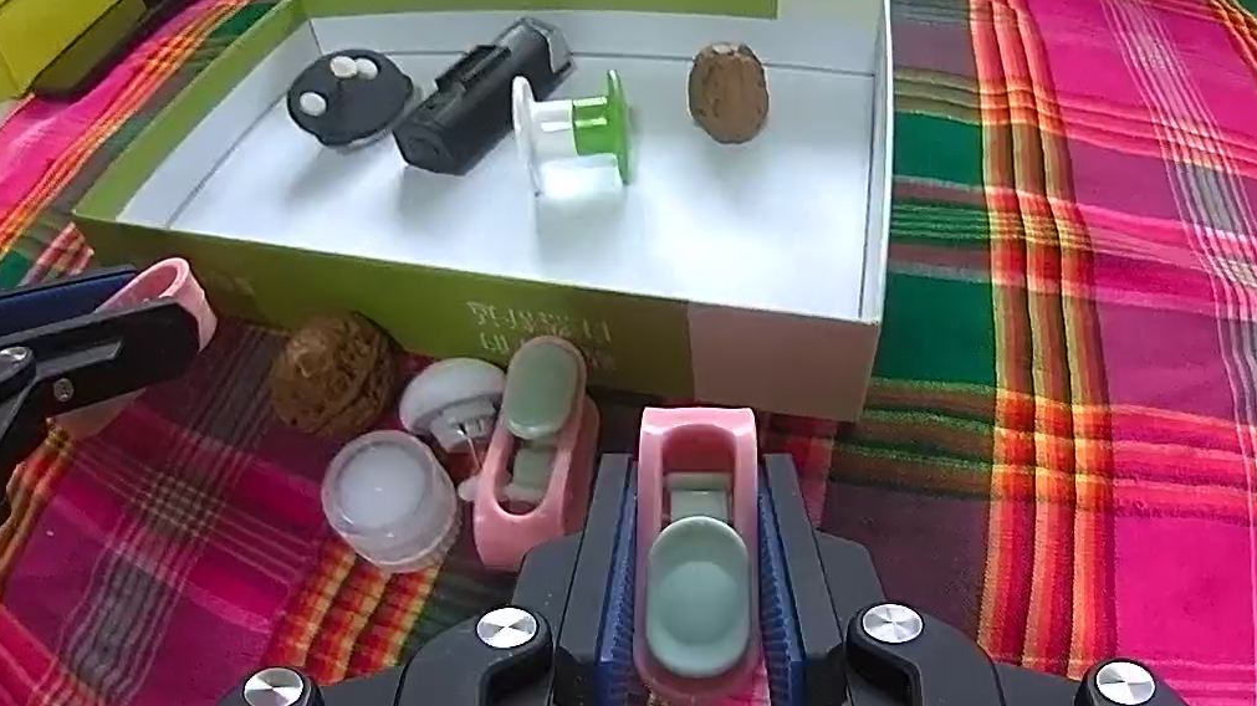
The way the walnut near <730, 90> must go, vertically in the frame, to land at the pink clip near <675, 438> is down.
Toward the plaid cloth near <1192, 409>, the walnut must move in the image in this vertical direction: down.
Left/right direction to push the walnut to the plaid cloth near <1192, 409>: right.
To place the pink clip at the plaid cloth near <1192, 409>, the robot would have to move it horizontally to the right in the image.
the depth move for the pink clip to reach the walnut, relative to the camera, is farther
